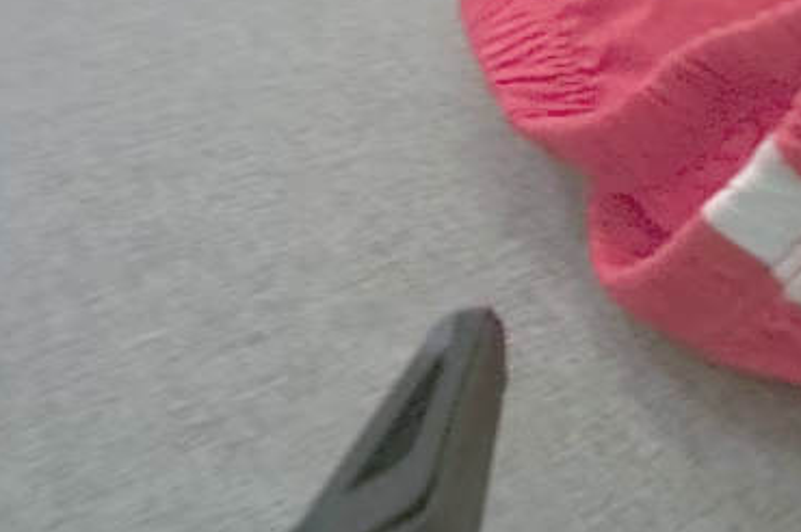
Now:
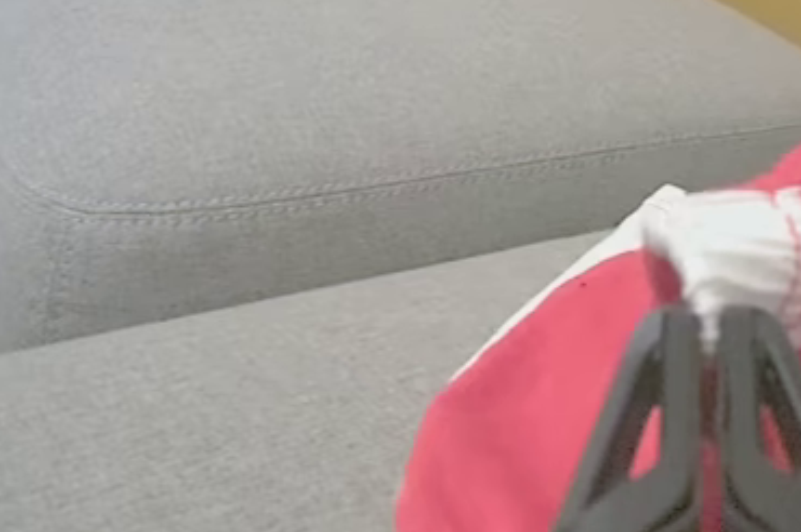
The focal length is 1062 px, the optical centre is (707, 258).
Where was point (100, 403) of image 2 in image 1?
out of view
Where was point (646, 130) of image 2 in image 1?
out of view
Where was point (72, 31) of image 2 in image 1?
out of view
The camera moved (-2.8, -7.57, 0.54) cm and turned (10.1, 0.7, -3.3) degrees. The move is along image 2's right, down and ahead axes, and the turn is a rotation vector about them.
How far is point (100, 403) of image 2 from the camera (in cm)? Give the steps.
Match in image 1: out of view, so can't triangulate
Depth by eye ≈ 29.3 cm
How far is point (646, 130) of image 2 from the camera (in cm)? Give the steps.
Match in image 1: out of view, so can't triangulate
Depth by eye ≈ 62.8 cm
